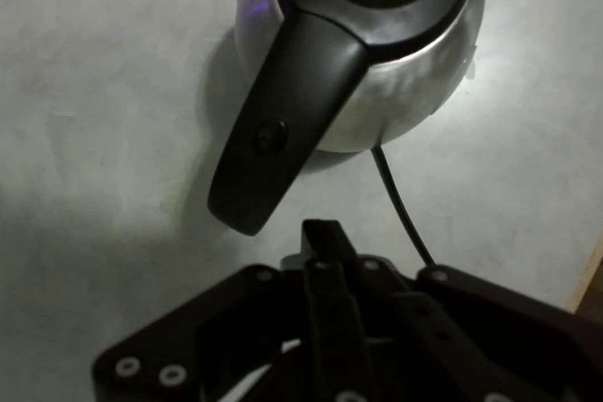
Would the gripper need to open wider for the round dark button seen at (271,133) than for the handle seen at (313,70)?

no

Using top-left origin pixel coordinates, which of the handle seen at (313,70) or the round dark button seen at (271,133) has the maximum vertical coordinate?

the round dark button

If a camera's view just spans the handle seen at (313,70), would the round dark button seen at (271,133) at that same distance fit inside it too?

yes

